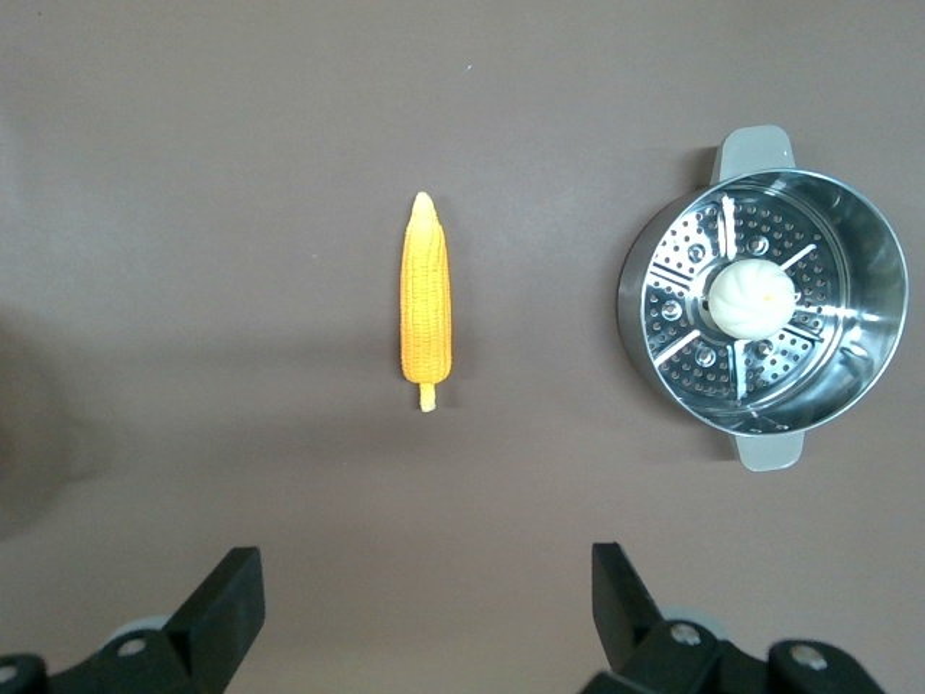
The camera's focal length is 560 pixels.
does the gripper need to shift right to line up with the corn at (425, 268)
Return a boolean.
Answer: false
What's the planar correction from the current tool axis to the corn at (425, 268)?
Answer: left: 2.3 centimeters / up: 9.3 centimeters
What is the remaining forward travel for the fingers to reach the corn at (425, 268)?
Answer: 37.2 centimeters
